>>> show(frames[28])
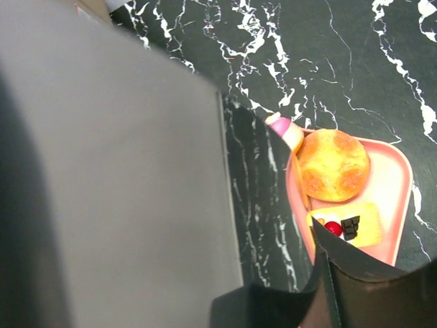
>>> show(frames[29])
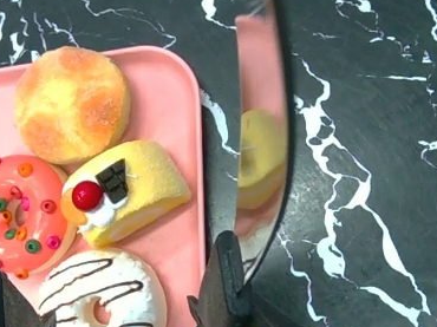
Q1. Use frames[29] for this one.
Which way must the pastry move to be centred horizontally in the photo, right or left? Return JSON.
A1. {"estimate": "right"}

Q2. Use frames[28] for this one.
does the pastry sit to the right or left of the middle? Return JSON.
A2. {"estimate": "right"}

